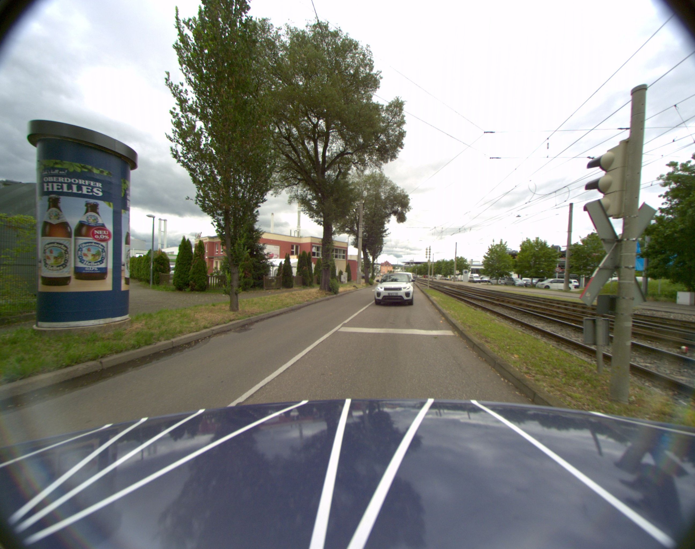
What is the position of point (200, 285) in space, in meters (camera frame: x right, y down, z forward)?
(-9.28, 0.52, 15.32)

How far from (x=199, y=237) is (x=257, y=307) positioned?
42.1m

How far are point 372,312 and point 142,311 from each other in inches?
351

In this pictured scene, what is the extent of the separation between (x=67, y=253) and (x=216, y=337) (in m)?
3.34

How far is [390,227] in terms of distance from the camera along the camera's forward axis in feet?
122

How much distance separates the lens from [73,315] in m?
4.80

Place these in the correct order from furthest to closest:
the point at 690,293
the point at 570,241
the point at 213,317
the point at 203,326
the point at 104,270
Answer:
the point at 570,241, the point at 690,293, the point at 213,317, the point at 203,326, the point at 104,270

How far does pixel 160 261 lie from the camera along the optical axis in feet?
55.1

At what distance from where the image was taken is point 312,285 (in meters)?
24.4

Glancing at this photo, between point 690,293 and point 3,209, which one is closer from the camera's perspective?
point 3,209

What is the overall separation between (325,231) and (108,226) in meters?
12.3

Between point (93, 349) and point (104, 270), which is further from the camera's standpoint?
point (104, 270)

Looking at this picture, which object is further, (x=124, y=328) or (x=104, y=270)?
(x=124, y=328)

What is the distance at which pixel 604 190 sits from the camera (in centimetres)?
286

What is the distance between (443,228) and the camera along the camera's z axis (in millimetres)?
30764

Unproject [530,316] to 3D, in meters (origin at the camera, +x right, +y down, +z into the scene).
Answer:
(7.73, 1.69, 10.40)

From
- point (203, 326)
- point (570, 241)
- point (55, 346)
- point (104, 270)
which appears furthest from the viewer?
point (570, 241)

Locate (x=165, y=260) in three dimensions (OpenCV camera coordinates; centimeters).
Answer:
(-1281, -118, 1700)

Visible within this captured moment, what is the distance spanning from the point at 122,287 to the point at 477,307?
14266 millimetres

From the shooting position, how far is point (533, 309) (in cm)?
1310

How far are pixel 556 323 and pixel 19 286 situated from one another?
1853 cm

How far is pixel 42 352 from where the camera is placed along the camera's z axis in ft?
14.4

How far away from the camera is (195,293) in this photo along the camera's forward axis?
15408mm
